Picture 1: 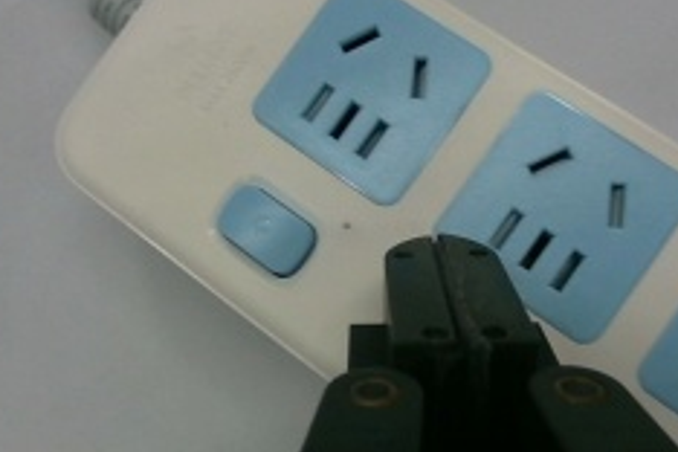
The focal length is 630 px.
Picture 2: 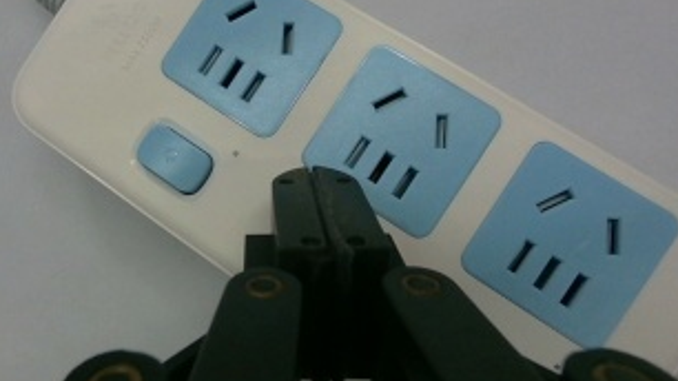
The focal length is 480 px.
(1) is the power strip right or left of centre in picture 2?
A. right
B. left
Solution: B
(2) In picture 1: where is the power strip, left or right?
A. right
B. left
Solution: A
